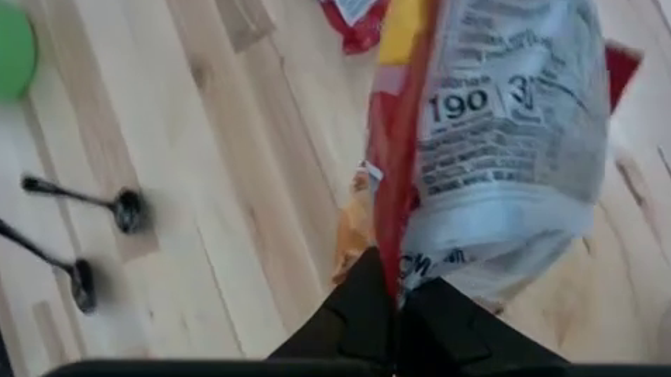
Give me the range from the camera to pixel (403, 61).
Depth: 91 mm.
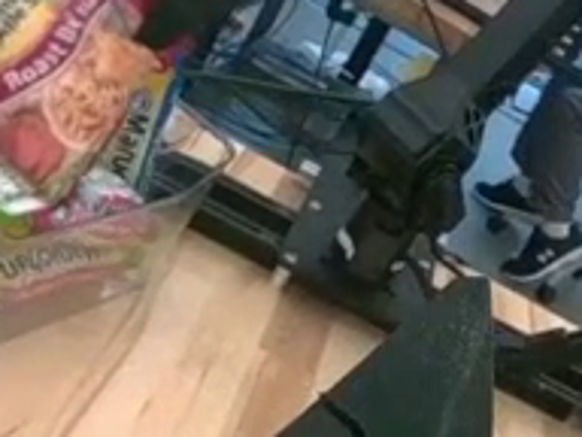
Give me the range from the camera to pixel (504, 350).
Depth: 775 mm.
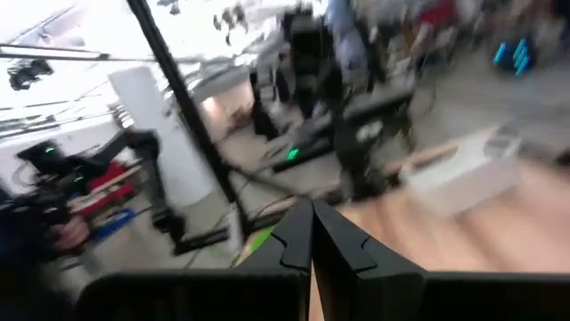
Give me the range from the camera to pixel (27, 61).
Depth: 4155 mm.
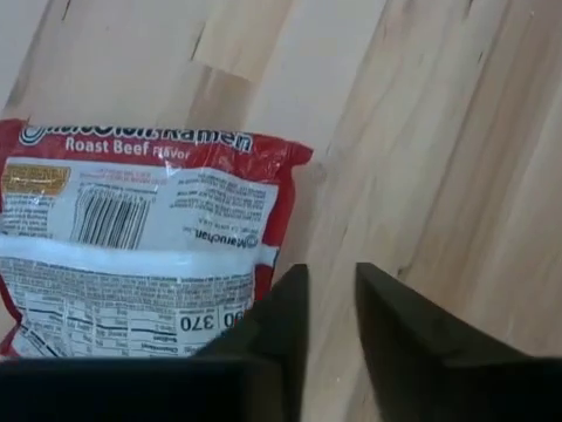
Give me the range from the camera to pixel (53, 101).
Depth: 211 mm.
